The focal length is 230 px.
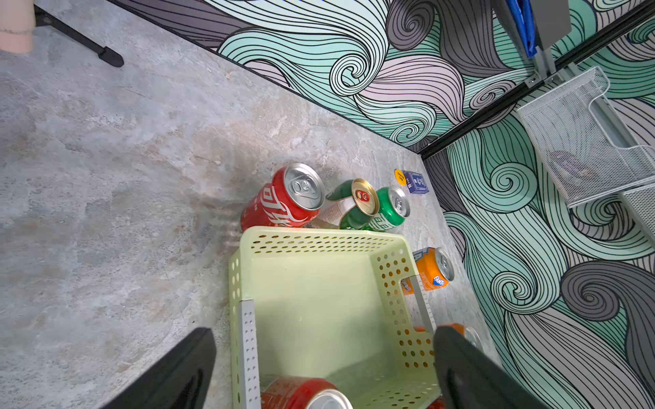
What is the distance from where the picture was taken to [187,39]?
1.317ft

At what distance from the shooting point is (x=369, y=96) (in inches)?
24.27

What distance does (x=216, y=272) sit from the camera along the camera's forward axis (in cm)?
26.9

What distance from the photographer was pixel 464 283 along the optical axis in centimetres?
67.8

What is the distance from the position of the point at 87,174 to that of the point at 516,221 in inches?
36.85

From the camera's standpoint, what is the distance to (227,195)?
12.44 inches

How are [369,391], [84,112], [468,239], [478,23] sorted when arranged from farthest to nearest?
[468,239] > [478,23] > [369,391] > [84,112]

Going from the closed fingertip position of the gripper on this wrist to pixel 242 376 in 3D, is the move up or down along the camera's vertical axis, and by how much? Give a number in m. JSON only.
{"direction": "down", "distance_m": 0.072}

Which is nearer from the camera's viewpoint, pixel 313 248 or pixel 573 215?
pixel 313 248

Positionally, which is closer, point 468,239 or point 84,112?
point 84,112

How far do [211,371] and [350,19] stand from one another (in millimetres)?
545

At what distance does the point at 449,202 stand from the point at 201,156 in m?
0.805

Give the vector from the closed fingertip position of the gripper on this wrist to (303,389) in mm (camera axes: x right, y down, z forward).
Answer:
(-16, 83, 85)

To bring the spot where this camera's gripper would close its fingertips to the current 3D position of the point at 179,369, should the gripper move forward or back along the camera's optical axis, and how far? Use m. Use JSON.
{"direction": "back", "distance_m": 0.023}

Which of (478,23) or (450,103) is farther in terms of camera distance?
(450,103)

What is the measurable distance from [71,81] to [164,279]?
0.762 feet

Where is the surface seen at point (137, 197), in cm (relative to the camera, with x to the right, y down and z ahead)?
(-20.3, -1.1, 25.0)

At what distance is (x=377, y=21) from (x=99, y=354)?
61.3 centimetres

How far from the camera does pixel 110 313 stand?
204 mm

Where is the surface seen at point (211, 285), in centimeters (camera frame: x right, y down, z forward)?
(-12.7, 8.2, 26.1)

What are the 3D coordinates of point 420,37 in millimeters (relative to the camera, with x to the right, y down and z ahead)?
(214, -354, 505)

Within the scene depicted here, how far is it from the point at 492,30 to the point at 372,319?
0.644 m

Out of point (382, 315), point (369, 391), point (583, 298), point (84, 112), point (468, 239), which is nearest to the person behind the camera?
point (84, 112)

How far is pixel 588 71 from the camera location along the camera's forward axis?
1.752 ft

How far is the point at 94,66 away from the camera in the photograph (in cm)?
27.4

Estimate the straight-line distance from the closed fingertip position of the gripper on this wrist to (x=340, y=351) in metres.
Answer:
0.271

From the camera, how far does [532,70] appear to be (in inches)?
25.20
